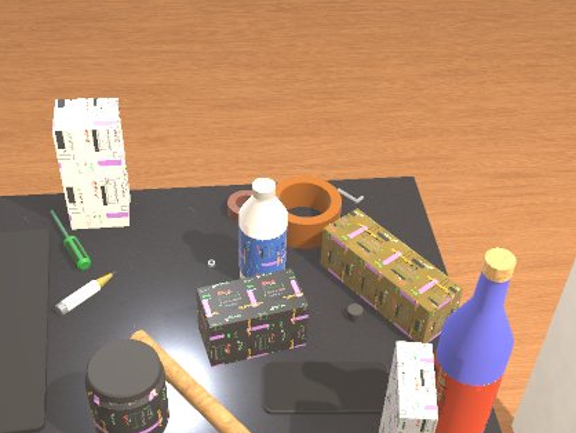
[INFO] farther item, the bottle seen at x=473, y=361 vs the phone seen at x=324, y=388: phone
[INFO] the box seen at x=91, y=162 observed depth (cm): 117.1
[INFO] camera-nearest of the spot at pixel x=357, y=342 and the spot at pixel x=575, y=306: spot at pixel x=357, y=342
